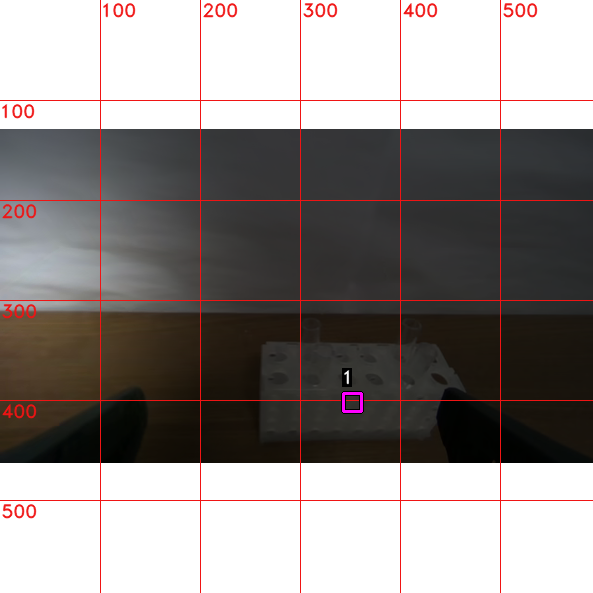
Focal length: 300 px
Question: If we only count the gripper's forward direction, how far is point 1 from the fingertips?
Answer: Roughly 140 millimeters

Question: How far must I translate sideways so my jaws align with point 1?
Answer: Right by 50 millimeters

